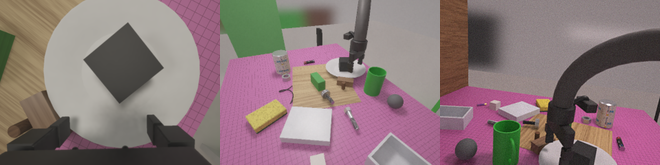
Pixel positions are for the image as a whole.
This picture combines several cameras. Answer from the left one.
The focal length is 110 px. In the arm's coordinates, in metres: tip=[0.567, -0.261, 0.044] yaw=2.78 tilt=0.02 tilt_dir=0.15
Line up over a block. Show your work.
Block: pixel (40, 110)
Going straight down, the gripper lands at: (111, 112)
Offset right in the picture ≈ -0.097 m
Offset up in the picture ≈ 0.014 m
Picture right, in the arm's axes = (cos(yaw), sin(yaw)) = (cos(2.78), sin(2.78)) = (-0.935, 0.354)
Picture up, in the arm's axes = (-sin(yaw), cos(yaw)) = (-0.354, -0.935)
Move = offset right · picture right + offset up · picture up = -0.097 · (-0.935, 0.354) + 0.014 · (-0.354, -0.935) = (0.086, -0.047) m
Goal = tip + move = (0.567, -0.261) + (0.086, -0.047) = (0.653, -0.308) m
Length of the move = √(0.086² + (-0.047)²) = 0.098 m
Lined up before moving (within 0.02 m)? 0.098 ≥ 0.02, so no
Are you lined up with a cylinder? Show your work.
Cylinder: pixel (19, 128)
Going straight down, the gripper lands at: (111, 112)
Offset right in the picture ≈ -0.121 m
Offset up in the picture ≈ -0.010 m
Picture right, in the arm's axes = (cos(yaw), sin(yaw)) = (cos(2.78), sin(2.78)) = (-0.935, 0.354)
Picture up, in the arm's axes = (-sin(yaw), cos(yaw)) = (-0.354, -0.935)
Move = offset right · picture right + offset up · picture up = -0.121 · (-0.935, 0.354) + (-0.010) · (-0.354, -0.935) = (0.117, -0.033) m
Goal = tip + move = (0.567, -0.261) + (0.117, -0.033) = (0.684, -0.294) m
Length of the move = √(0.117² + (-0.033)²) = 0.122 m
Lined up (within 0.02 m)? 0.122 ≥ 0.02, so no
